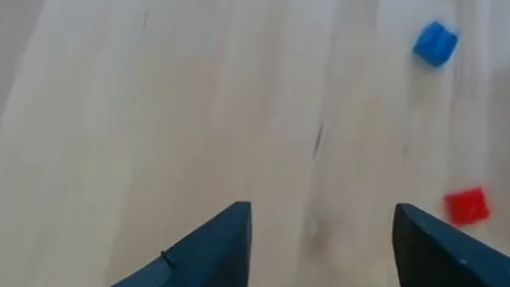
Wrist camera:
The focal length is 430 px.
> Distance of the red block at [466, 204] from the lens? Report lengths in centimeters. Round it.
~40 centimeters
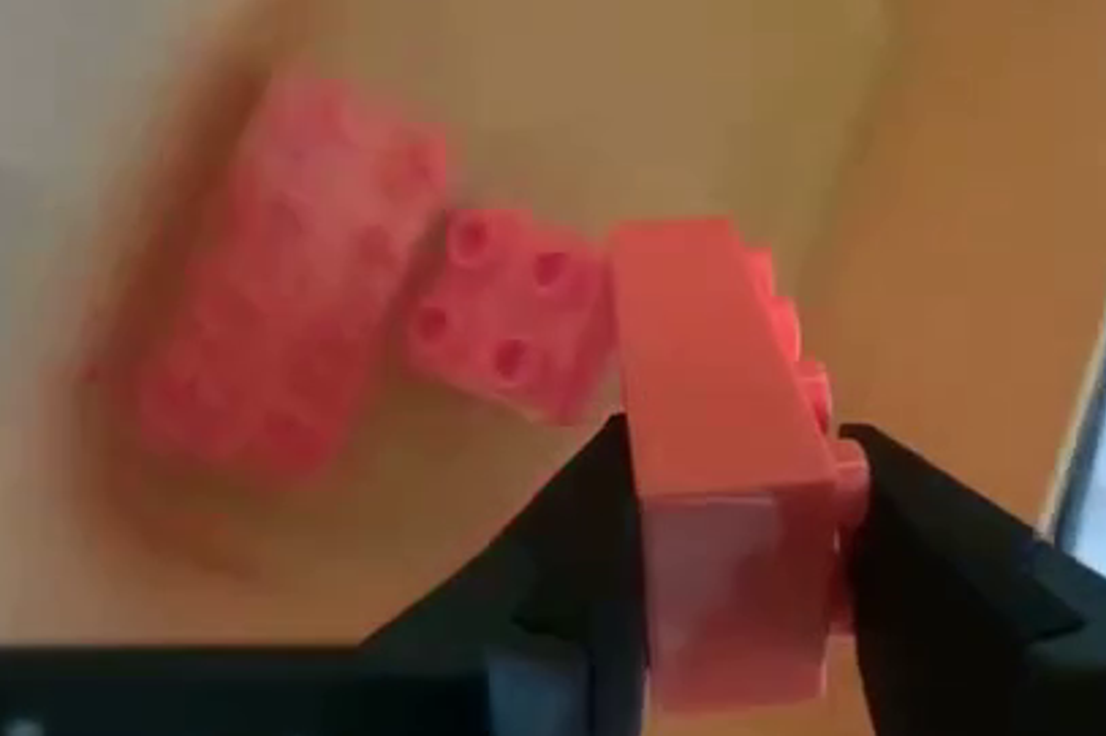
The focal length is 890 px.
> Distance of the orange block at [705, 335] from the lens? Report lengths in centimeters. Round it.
~11 centimeters
